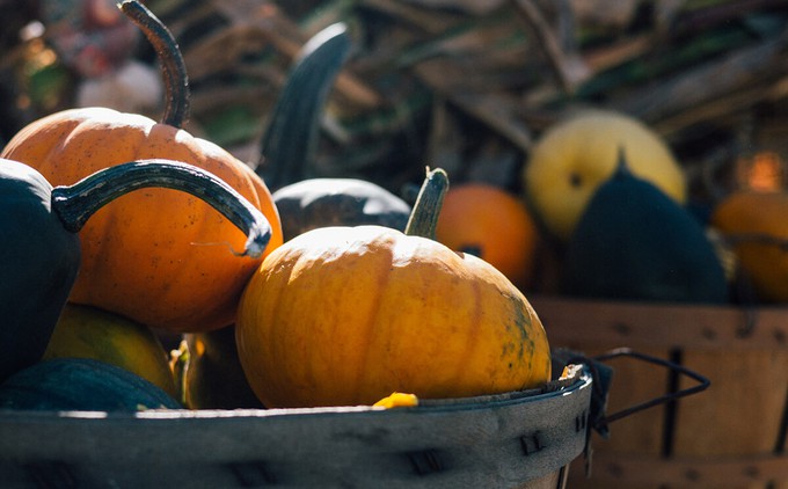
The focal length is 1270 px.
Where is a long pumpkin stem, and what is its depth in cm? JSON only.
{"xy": [163, 177], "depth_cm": 63.5}
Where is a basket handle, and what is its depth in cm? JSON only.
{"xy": [605, 380], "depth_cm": 76.3}
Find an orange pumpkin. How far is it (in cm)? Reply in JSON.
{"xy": [384, 320], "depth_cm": 66.1}
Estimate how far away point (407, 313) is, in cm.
65.9
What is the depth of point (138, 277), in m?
0.721
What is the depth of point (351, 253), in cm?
68.7
